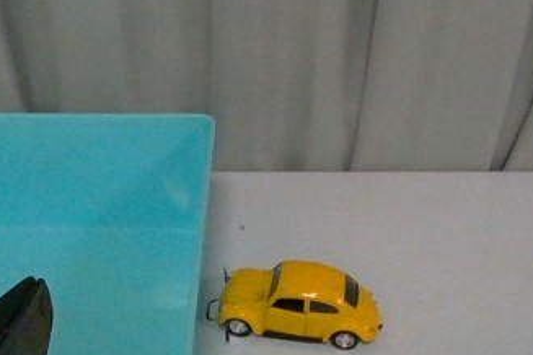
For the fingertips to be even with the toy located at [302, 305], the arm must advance 23.6 centimeters.
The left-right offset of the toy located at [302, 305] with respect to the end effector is 2.9 centimeters to the right.
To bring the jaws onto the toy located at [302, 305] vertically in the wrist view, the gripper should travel 23.1 centimeters down.
